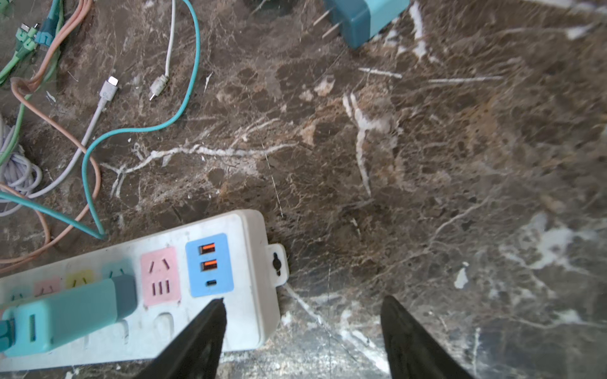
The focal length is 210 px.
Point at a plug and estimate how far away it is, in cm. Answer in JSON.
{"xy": [156, 87], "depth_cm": 20.3}
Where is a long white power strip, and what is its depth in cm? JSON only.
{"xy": [222, 243], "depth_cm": 13.8}
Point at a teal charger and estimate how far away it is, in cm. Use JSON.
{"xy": [51, 320], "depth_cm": 11.5}
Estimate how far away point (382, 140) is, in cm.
14.4
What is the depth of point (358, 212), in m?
0.144
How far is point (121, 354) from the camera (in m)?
0.154
